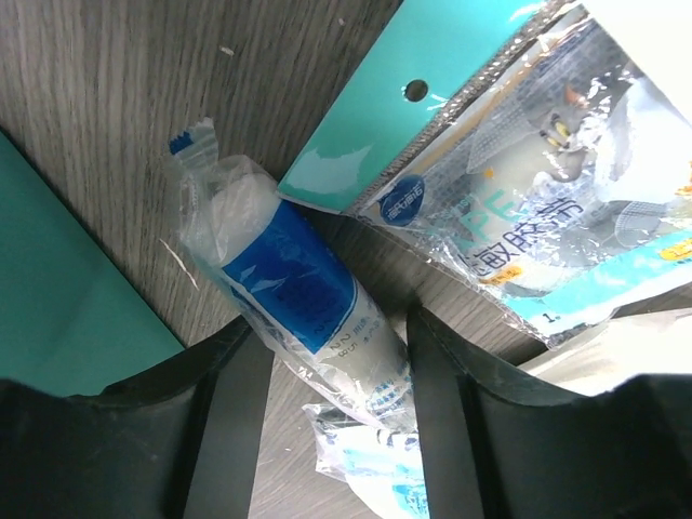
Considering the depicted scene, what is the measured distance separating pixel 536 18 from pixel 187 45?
0.242 feet

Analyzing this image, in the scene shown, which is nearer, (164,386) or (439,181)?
(164,386)

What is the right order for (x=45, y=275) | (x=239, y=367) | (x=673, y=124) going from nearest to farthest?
(x=673, y=124), (x=239, y=367), (x=45, y=275)

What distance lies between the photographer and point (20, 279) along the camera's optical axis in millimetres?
121

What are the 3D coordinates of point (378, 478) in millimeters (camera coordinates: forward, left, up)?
(236, -18, -121)

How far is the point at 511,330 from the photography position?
0.480 feet

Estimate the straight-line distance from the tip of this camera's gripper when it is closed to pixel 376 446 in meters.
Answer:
0.10

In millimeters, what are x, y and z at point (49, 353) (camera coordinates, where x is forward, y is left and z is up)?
(126, 90, -28)

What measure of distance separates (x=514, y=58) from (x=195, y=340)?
0.541ft

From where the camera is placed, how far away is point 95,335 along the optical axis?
0.470ft

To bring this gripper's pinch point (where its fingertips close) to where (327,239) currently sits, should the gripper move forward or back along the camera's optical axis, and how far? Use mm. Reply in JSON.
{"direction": "back", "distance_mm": 18}

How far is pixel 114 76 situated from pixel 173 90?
0.051 feet

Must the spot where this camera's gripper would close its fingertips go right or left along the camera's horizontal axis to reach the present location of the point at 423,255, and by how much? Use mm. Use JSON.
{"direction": "right", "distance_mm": 25}

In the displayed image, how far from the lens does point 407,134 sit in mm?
93

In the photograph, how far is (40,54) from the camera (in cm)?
10.4

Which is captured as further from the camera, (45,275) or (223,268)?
(45,275)

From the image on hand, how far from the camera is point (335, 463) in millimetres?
232

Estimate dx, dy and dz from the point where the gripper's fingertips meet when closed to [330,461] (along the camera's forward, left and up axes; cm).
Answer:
(8.2, 0.6, -9.3)

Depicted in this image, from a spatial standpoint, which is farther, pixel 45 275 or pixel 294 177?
pixel 45 275

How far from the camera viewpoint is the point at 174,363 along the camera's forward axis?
88 mm

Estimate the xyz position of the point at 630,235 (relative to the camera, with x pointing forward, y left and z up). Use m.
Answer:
(0.094, -0.064, 0.006)

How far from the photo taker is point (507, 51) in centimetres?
7.7

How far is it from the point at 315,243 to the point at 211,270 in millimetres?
26

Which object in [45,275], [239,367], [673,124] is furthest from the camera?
[45,275]

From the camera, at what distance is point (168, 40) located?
0.10 m

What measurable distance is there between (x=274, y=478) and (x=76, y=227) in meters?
0.24

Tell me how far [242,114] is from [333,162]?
2.7 cm
